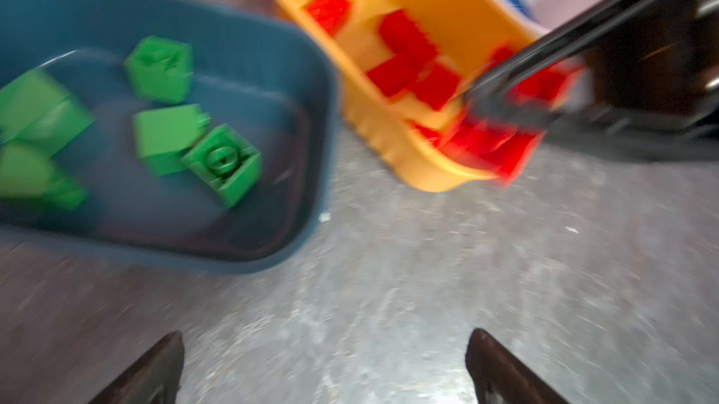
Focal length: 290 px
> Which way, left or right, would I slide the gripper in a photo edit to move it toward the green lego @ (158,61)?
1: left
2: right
1
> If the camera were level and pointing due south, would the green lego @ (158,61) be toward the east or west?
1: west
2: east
2
